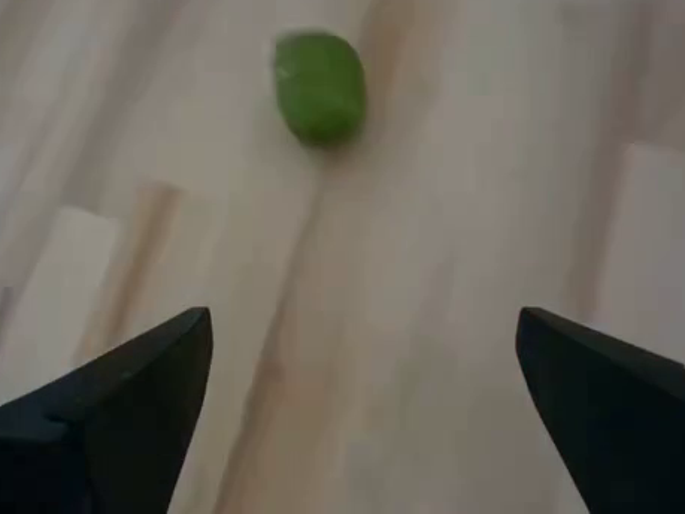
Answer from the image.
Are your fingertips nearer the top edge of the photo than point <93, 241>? no
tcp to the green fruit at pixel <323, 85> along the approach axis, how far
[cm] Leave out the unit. 13.4
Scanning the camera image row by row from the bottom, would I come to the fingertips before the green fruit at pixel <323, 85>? yes
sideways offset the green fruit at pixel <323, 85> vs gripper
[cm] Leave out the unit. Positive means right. -1.2
